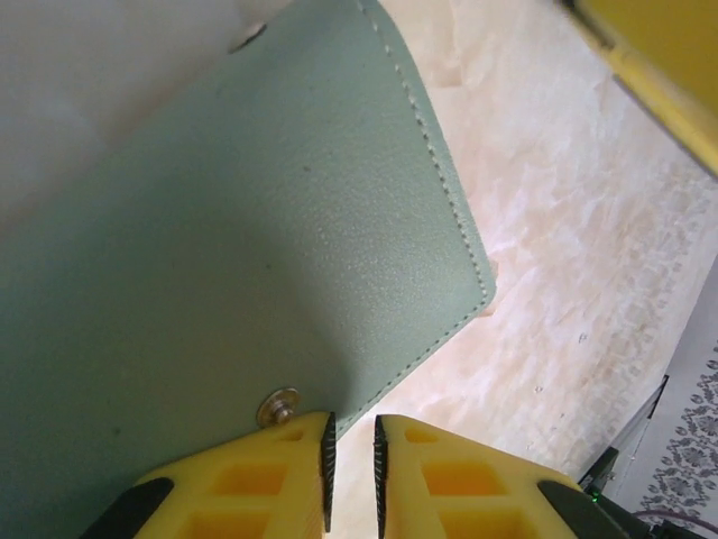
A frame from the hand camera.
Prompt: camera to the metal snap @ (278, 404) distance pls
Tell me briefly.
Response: It's 8.4 centimetres away.

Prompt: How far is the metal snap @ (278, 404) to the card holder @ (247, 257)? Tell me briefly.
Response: Around 3.0 centimetres, point to point.

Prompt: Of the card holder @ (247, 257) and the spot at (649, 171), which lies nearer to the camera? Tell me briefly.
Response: The card holder @ (247, 257) is the nearer one.

